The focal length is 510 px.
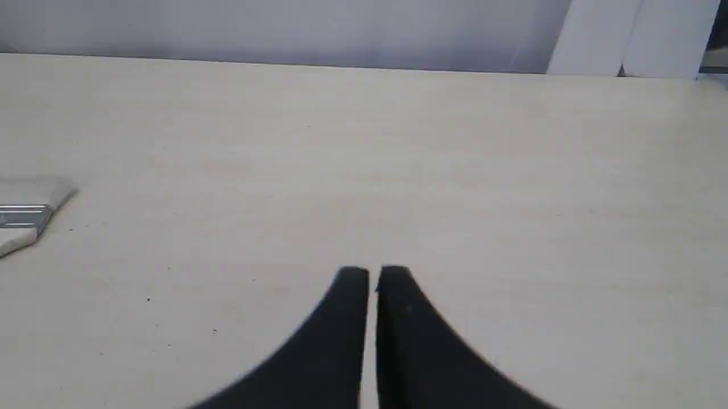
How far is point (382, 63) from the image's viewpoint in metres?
0.728

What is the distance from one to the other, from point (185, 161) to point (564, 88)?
492mm

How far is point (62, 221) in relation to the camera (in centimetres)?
39.4

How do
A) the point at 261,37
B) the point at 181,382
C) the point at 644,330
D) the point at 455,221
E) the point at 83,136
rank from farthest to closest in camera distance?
the point at 261,37 > the point at 83,136 > the point at 455,221 > the point at 644,330 > the point at 181,382

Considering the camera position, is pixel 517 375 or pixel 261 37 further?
pixel 261 37

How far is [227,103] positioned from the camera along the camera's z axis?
22.94 inches

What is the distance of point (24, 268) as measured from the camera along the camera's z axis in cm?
35.0

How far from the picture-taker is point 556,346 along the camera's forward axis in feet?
1.065

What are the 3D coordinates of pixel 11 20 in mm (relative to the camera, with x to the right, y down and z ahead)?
(-460, -225, 663)

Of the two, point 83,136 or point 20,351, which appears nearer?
point 20,351

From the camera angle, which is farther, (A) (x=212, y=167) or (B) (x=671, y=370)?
(A) (x=212, y=167)

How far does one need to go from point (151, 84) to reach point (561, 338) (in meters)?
0.526

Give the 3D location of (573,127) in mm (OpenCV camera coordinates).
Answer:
(240, -75, 586)

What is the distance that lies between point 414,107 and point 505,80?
168 mm

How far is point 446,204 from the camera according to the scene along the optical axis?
445mm

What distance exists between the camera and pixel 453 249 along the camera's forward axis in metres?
0.396

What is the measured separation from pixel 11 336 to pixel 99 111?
0.308m

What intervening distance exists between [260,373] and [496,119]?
560mm

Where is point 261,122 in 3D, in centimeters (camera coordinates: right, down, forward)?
(-11.1, -7.5, 54.9)

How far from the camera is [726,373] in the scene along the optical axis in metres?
0.315

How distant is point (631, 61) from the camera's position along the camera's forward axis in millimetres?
720

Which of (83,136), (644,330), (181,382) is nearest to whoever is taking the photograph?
(181,382)

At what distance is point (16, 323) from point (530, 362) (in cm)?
31.5
